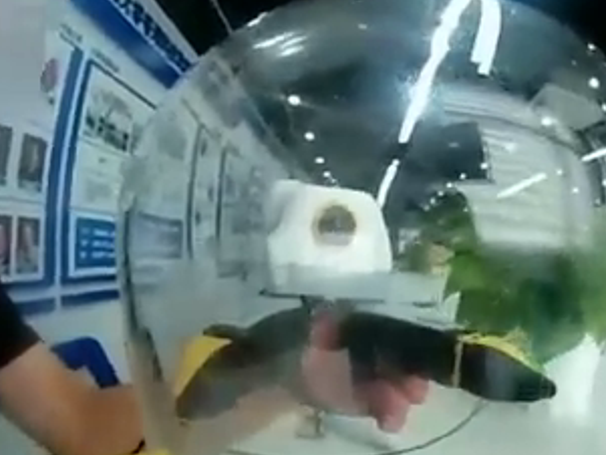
Comparing the surface at <180, 47> with the surface at <156, 5>, the nearer to the camera is the surface at <156, 5>.
Comparing the surface at <218, 9> with the surface at <87, 57>, the nearer to the camera is the surface at <87, 57>.
The estimated depth of the surface at <101, 268> from the camera is 2.2 m.
The depth at the surface at <129, 15> is 2.2 m.
The depth of the surface at <99, 174> is 2.1 m.
